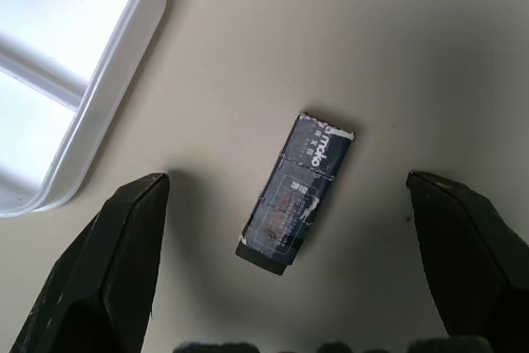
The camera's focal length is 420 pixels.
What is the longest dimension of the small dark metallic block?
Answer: 0.043 metres
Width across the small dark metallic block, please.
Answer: 0.016 metres
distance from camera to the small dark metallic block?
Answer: 0.110 metres
